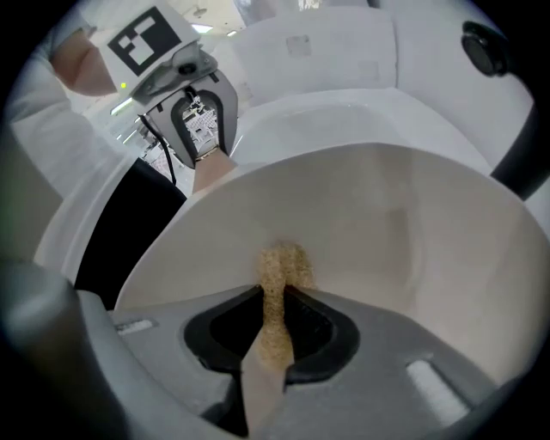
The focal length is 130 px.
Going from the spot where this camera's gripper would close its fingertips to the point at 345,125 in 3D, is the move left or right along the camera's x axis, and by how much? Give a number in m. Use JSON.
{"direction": "right", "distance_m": 0.147}

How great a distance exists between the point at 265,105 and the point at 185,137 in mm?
341

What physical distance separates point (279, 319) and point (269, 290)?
0.028 m

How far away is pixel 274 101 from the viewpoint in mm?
316

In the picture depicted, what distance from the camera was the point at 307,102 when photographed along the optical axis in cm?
27.3

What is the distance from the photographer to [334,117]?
0.729ft

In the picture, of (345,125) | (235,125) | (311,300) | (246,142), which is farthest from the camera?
(246,142)

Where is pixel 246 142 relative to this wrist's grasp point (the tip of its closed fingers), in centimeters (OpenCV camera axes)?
(-7.0, -25.7, 19.7)

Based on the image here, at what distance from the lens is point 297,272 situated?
0.369 feet

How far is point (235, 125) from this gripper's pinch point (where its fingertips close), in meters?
0.184

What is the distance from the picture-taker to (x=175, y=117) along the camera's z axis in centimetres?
10.6

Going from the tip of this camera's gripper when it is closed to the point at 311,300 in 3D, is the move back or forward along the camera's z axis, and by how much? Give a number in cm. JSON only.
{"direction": "back", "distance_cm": 3.3}

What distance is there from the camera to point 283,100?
30.5 cm

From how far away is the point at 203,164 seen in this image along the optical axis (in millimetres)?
139

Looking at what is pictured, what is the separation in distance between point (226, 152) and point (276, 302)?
0.182 m

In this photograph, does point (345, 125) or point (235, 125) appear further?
point (345, 125)

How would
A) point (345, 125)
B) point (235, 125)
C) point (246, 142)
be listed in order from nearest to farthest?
point (235, 125), point (345, 125), point (246, 142)

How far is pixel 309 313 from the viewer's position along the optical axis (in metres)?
0.066

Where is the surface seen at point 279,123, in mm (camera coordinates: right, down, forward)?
(10, -246, 284)

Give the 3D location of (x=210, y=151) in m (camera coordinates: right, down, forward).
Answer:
(-0.083, -0.087, 0.143)

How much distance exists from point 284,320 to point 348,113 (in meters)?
0.360

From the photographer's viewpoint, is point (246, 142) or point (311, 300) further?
point (246, 142)

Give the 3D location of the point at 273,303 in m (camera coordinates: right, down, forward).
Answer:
(-0.002, 0.070, 0.097)

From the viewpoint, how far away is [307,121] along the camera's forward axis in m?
0.253

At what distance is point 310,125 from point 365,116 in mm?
117

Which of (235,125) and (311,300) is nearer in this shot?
(311,300)

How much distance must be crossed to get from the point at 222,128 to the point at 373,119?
0.253 meters
